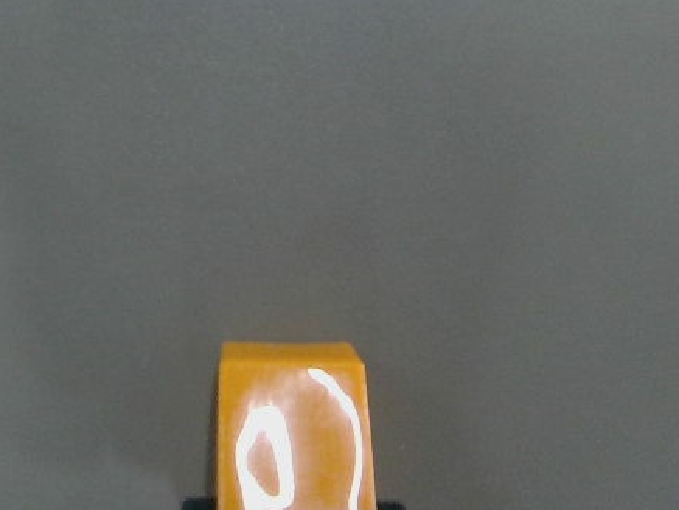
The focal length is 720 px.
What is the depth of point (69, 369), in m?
0.179
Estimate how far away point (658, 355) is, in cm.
17.8
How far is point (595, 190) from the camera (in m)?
0.179
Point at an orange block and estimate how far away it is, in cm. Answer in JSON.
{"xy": [292, 434], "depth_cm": 15.0}
